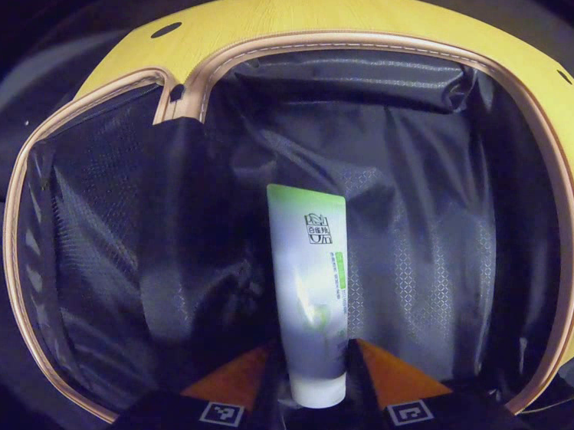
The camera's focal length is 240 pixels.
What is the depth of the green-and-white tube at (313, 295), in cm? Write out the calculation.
True span ≈ 3.4 cm
Edges: (275, 297), (347, 294)
Span in the image = √((347 - 275)² + (297 - 294)²) = 72 px
Distance = focal length · true span / span in the image = 240 · 3.4 / 72 = 11.3 cm
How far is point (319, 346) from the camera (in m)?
0.110
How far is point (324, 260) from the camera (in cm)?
11.0
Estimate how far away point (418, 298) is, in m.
0.183
